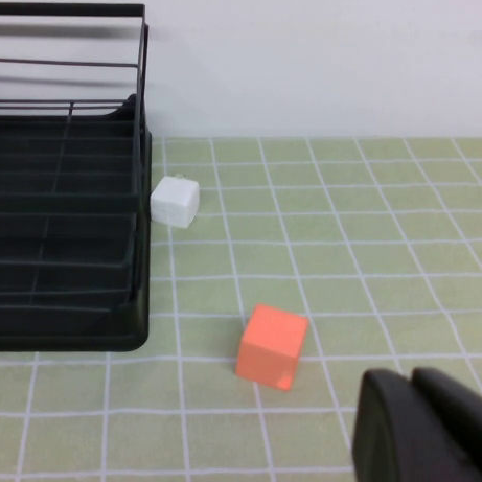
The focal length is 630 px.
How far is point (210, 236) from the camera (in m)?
0.558
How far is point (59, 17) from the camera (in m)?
0.619
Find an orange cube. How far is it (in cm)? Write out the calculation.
Position in the image: (273, 346)
Edge pixels: (260, 384), (282, 310)
Size in pixels = sqrt((282 - 260)**2 + (384 - 310)**2) = 77 px
Actual size ~ 5.3 cm
Distance = focal length * actual size / size in pixels = 630 * 5.3 / 77 = 43.4 cm
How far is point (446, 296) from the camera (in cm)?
51.8
